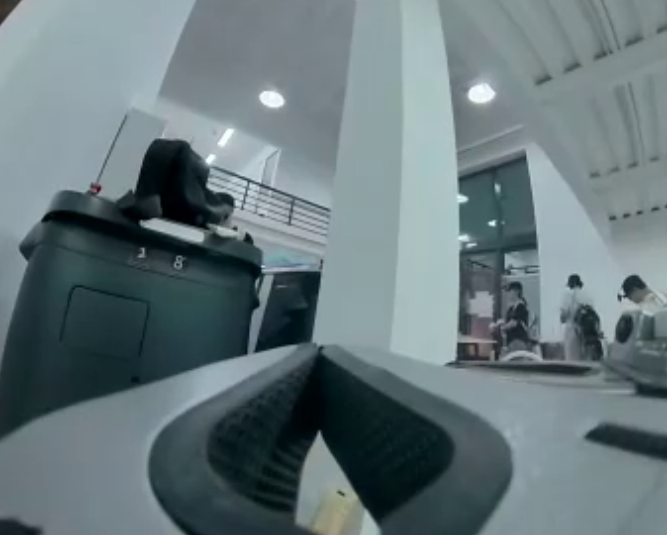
100 centimetres: is point column 390, row 187 farther than that from the camera? Reply YES or NO.
NO
Based on this photo, what's the distance between point column 181, row 48 and point column 337, row 244? Say it as you would aloud.
five hundred thirty-seven centimetres
Could you estimate how far point column 474, row 284 is from the camera? Say it as you would aloud.
five hundred seventy-eight centimetres
Is the camera closer to point column 84, row 393 than to point column 412, row 24? Reply YES or NO.
YES
What's the camera depth reading for point column 181, row 48? Say it as you would aloud.
three hundred seventy-nine centimetres
I'm trying to figure out if point column 337, row 244 or point column 92, row 333 is closer to the camera. Which?
point column 92, row 333
What distance is there between point column 92, row 333 and point column 474, row 284? Say it as you would aloud.
six hundred twenty-two centimetres
